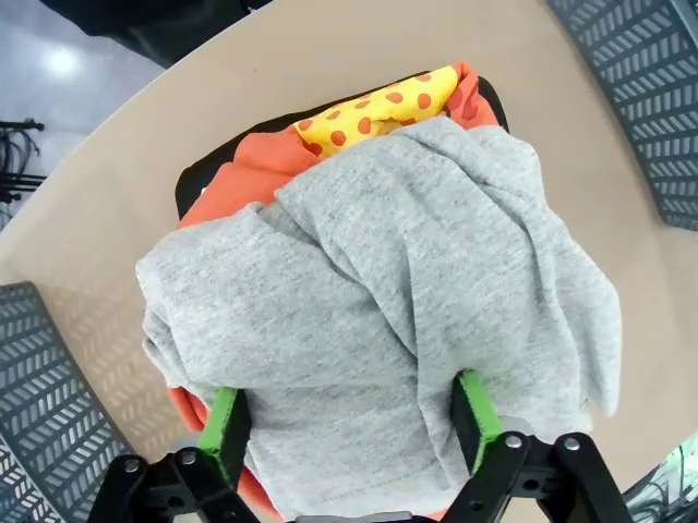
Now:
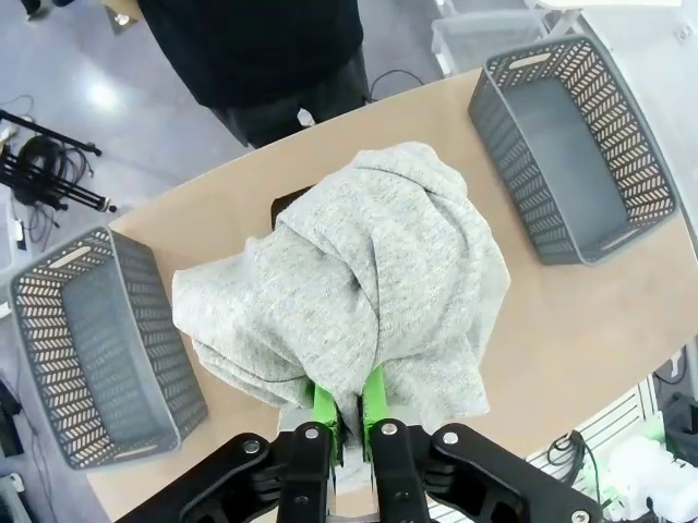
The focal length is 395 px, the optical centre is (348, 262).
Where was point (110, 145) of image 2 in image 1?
[52, 114]
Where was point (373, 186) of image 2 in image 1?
moved
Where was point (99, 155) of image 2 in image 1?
[42, 129]
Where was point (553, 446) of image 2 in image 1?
hidden
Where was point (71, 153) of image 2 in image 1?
[13, 135]
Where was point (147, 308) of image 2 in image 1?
[35, 400]
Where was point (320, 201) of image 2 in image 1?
moved
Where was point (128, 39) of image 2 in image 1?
out of view
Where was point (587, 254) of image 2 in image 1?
out of view
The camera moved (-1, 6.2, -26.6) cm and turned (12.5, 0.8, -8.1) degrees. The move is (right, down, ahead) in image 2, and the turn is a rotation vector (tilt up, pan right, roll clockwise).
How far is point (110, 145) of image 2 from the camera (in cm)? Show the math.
Match in image 1: (52, 114)
Lens distortion: too large to triangulate
Estimated depth ≈ 149.5 cm
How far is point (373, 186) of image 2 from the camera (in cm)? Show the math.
Match in image 1: it moved, so can't triangulate
Estimated depth ≈ 14.1 cm
